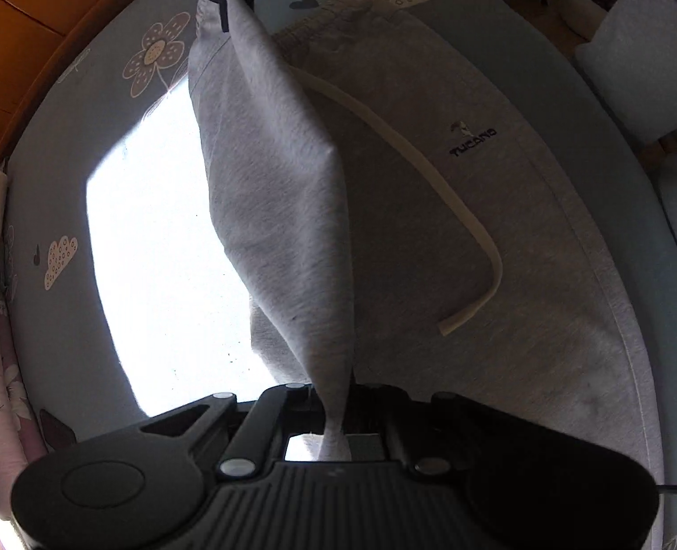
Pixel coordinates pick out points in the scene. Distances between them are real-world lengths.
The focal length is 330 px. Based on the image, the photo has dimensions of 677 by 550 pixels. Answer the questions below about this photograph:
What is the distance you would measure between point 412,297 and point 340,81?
0.213m

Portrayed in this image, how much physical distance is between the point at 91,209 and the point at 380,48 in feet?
1.413

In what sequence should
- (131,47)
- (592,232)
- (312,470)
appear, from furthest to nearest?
1. (131,47)
2. (592,232)
3. (312,470)

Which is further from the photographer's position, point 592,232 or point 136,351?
point 136,351

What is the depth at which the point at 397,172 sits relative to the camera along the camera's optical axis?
26.4cm

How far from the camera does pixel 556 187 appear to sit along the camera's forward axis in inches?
9.01

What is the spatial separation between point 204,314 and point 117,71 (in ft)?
1.569

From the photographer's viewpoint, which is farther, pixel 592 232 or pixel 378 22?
pixel 378 22

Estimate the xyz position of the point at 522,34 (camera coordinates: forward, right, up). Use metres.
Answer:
(0.237, 0.190, 0.253)

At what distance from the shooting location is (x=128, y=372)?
0.341 metres

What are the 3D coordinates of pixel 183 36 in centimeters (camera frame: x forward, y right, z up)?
(35.7, -22.6, 35.7)

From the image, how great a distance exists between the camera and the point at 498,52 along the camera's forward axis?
0.245 m

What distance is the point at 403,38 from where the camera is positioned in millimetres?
270

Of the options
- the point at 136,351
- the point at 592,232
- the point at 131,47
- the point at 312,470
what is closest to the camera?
the point at 312,470

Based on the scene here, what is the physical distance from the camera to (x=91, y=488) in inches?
1.66

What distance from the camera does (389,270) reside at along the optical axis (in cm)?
26.3

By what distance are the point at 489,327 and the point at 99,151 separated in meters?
0.557

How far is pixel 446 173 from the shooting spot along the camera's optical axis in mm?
253

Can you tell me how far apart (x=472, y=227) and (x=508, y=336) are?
9.0cm

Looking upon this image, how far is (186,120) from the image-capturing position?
331 millimetres

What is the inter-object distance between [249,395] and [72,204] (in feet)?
1.412

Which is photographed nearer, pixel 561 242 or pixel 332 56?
pixel 561 242

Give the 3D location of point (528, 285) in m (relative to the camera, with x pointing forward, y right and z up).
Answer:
(0.233, 0.150, -0.006)
